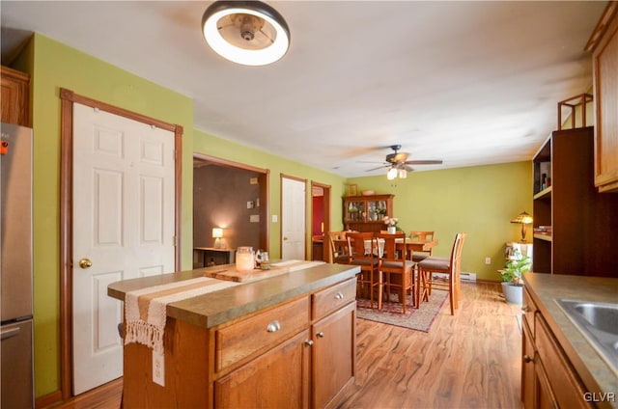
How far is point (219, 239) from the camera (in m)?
5.309
